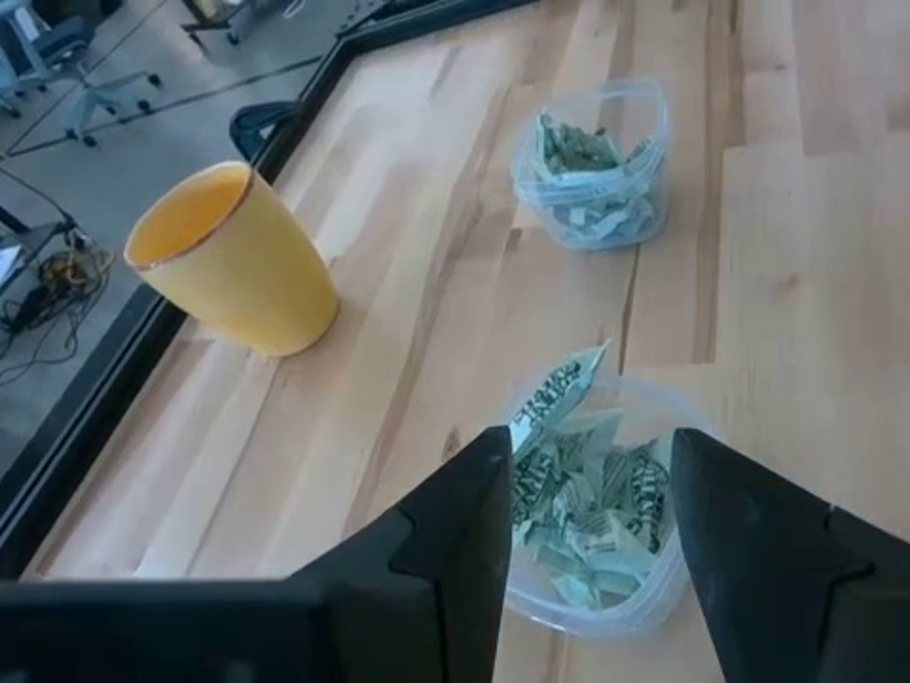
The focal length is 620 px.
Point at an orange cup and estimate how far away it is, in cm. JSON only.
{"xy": [218, 249], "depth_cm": 32.2}
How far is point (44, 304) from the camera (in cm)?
266.3
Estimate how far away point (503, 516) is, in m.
0.09
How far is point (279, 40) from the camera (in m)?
3.60
